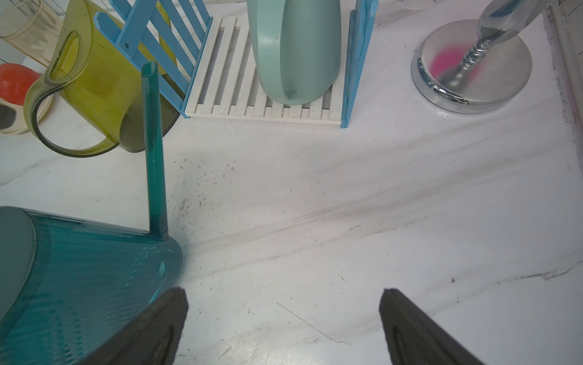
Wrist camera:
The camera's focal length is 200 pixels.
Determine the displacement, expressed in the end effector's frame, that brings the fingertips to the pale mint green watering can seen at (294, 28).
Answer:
right: 7 millimetres, then up: 127 millimetres, then forward: 197 millimetres
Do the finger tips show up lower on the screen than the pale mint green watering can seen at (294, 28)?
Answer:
yep
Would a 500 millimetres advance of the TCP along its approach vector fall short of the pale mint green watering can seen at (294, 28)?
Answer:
nope
